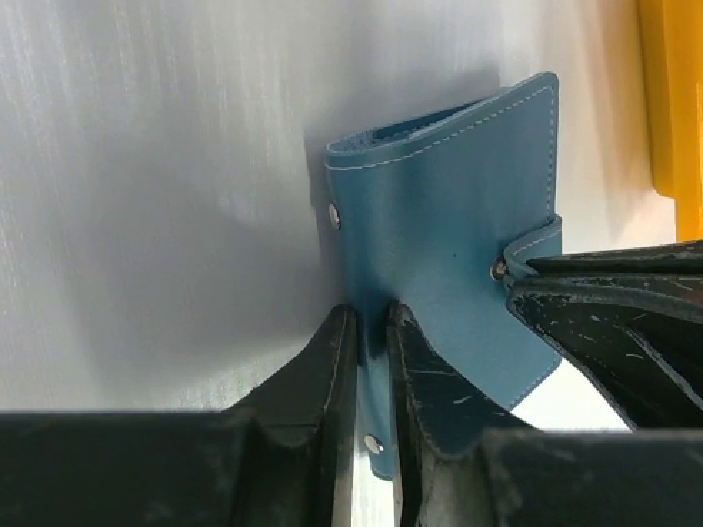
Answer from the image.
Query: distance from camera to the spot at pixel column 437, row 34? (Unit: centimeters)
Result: 14.3 cm.
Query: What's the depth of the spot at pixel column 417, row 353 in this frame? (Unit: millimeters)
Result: Close to 106 mm.
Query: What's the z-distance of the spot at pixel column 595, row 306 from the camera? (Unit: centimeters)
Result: It's about 13.5 cm away.
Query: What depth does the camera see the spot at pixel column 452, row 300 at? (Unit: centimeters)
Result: Around 15.7 cm.
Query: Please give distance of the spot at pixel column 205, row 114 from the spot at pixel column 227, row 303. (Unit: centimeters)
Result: 4.3 cm
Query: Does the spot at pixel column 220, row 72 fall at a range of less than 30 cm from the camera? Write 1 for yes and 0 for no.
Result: 1
